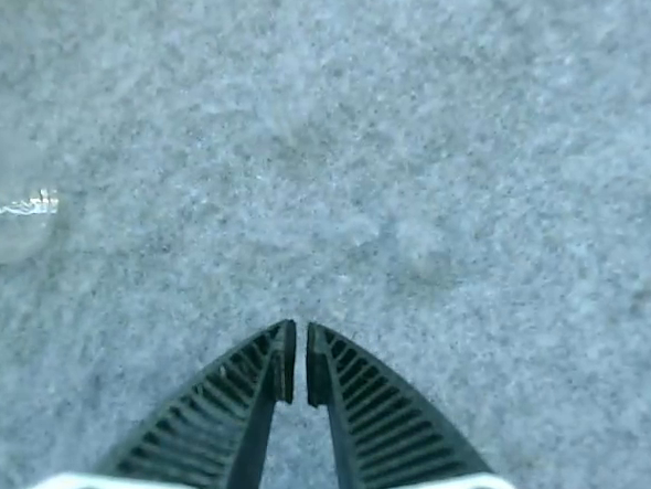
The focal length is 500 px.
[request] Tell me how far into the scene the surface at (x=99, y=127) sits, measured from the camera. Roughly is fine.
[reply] 0.18 metres
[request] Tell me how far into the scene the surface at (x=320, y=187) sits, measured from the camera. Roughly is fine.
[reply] 0.16 metres
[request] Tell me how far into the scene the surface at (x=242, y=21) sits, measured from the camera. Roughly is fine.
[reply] 0.18 metres
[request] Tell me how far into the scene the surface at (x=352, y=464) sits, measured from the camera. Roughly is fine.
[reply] 0.08 metres
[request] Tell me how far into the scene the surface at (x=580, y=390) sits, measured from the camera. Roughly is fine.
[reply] 0.13 metres
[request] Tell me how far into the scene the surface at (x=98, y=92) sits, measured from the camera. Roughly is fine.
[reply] 0.19 metres
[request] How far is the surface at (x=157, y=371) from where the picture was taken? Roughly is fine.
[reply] 0.15 metres
